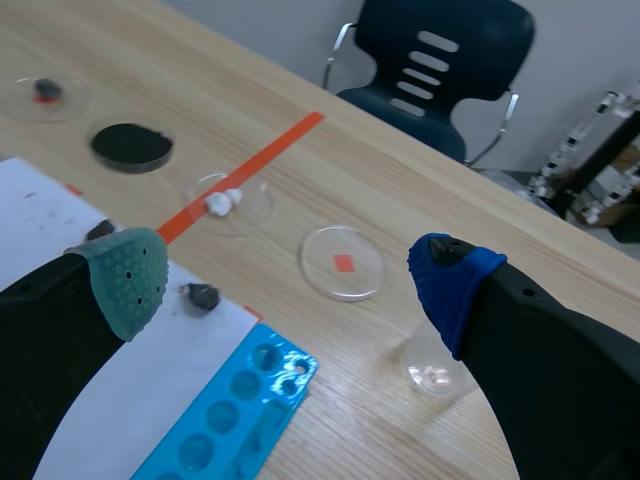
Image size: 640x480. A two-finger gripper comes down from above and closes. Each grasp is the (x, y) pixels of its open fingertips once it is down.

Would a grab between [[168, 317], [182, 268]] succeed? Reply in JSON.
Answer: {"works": false, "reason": "misses"}

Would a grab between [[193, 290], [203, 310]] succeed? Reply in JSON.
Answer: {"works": false, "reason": "too_narrow"}

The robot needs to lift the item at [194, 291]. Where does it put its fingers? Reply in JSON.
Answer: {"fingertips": [[196, 320], [208, 281]]}

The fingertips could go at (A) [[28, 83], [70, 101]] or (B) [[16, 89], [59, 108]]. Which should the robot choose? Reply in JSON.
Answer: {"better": "A", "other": "slips"}

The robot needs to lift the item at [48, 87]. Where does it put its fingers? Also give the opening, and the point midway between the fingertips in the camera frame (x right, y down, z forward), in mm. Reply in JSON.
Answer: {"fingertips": [[28, 86], [68, 99]], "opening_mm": 47, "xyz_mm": [-326, -170, 453]}

